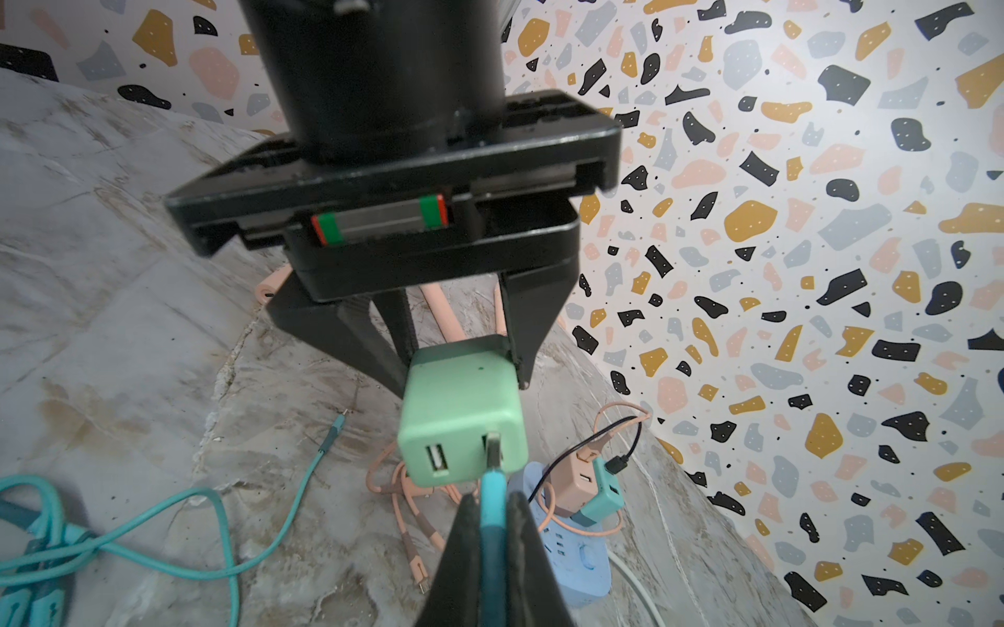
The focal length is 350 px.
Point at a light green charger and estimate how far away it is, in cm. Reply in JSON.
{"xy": [461, 390], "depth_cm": 11.7}
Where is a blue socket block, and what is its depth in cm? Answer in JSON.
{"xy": [577, 554], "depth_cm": 30.4}
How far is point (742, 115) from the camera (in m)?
0.53
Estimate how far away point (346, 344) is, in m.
0.10
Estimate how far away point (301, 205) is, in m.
0.08
